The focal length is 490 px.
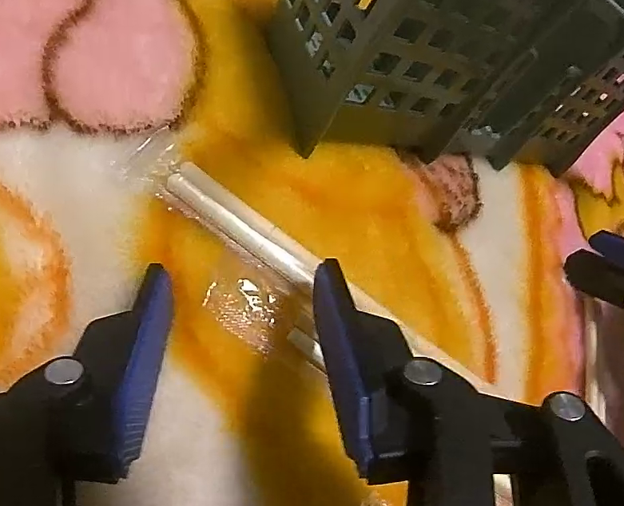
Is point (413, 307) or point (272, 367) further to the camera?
point (413, 307)

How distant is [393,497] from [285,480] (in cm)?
3.3

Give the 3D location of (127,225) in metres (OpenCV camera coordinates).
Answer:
(-0.048, -0.006, 0.122)

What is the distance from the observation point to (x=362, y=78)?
14.6 cm

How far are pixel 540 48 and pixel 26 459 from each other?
19.4 cm

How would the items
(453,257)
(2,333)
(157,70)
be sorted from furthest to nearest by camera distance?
(453,257)
(157,70)
(2,333)

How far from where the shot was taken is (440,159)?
0.662 ft

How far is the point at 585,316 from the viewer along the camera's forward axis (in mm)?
206

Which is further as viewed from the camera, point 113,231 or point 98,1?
point 98,1

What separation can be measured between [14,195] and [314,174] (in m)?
0.094

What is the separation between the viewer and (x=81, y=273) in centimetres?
11.1

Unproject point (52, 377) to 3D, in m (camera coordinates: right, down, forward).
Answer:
(-0.043, 0.023, 0.074)

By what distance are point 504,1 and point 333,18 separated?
59 mm

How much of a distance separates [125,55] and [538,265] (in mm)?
187

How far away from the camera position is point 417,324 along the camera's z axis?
0.155 metres

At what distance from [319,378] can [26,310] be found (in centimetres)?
7.6

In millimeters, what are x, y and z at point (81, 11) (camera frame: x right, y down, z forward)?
(-81, -85, 146)

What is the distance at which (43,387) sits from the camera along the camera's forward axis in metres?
0.072

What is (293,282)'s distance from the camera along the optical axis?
0.138 meters

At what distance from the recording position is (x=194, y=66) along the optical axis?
6.27 inches

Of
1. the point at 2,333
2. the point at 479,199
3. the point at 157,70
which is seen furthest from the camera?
the point at 479,199

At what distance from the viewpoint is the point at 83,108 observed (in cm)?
13.0
